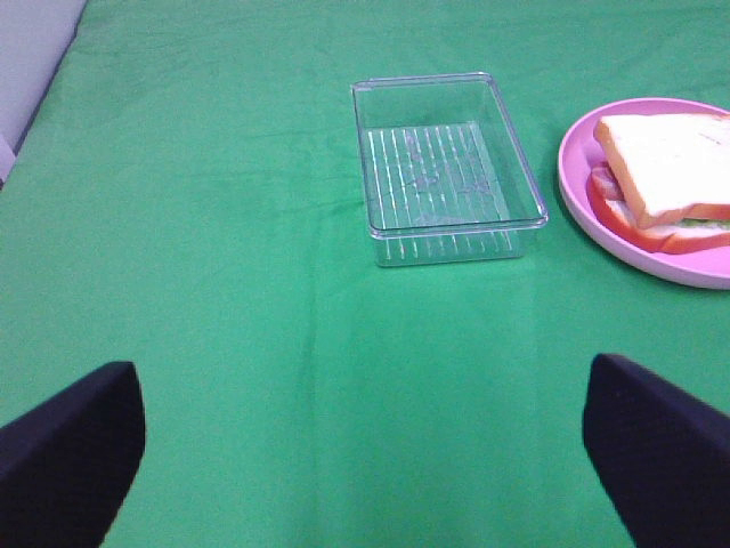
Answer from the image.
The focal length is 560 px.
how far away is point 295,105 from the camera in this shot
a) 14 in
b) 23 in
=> b
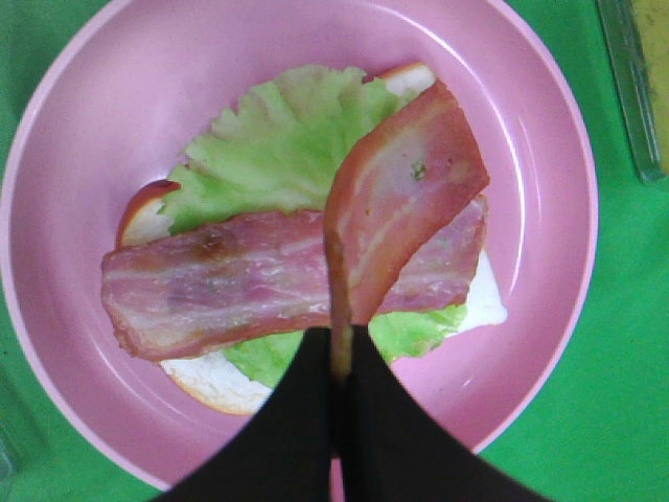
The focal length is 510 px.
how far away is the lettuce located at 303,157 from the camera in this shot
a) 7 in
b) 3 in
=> a
